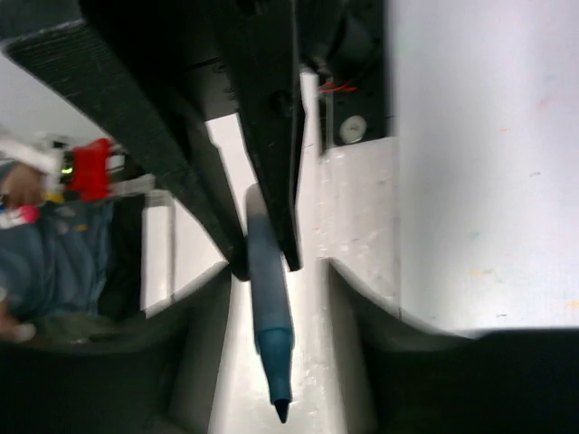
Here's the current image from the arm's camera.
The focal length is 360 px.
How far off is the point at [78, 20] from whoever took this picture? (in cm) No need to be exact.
Approx. 8 centimetres.
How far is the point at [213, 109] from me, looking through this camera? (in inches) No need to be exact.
Approx. 6 inches.
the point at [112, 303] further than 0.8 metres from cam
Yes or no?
Yes.
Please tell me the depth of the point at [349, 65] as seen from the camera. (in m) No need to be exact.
Approx. 0.36 metres.
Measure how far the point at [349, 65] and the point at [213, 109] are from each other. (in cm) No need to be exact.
Approx. 26 centimetres.
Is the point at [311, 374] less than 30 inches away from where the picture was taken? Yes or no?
Yes.
